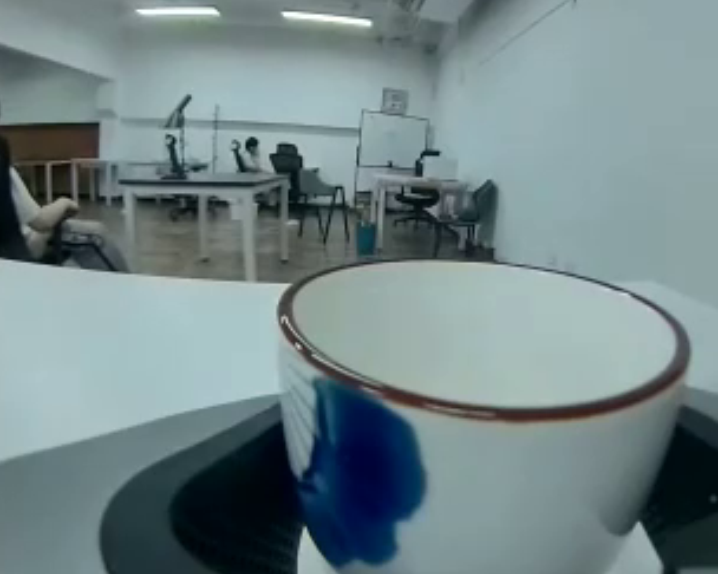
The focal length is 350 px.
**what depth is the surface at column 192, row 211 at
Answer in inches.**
About 211.7 in.

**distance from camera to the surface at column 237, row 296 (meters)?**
About 0.351 m.

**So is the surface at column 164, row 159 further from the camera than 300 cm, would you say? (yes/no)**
Yes.

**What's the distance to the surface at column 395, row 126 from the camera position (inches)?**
About 209.4 in.

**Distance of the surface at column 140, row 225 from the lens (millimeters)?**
About 4331 mm.

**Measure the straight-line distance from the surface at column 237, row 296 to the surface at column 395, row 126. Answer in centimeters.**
About 562.0 cm.

